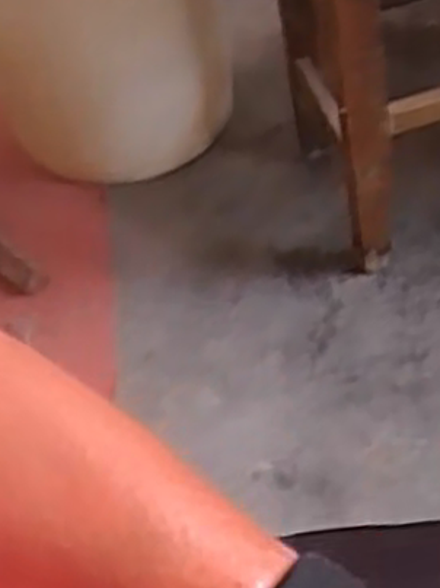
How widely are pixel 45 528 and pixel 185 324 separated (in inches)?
29.69

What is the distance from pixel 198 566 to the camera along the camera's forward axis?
10.35 inches

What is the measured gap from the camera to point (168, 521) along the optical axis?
0.27 meters

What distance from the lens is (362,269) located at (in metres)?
1.04

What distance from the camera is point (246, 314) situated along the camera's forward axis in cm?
102.3

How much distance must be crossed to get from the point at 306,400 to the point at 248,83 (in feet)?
1.66

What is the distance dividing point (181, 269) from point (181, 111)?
0.560ft

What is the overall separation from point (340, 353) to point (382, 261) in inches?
4.64

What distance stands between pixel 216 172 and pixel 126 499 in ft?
3.10

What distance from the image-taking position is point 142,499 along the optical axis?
26.8cm

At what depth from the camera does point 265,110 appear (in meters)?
1.25

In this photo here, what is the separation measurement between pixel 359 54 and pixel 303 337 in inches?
11.21

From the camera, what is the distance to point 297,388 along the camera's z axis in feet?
3.08

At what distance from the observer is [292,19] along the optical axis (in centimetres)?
103.0

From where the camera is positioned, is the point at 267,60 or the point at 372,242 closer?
the point at 372,242

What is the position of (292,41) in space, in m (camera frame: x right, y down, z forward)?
(0.074, -0.262, 1.052)

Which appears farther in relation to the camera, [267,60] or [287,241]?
[267,60]

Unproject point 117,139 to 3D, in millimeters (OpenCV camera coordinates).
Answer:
(-112, -170, 1140)

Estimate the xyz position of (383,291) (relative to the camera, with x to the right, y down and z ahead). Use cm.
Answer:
(16.3, -0.3, 101.6)

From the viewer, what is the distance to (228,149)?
1.21 m
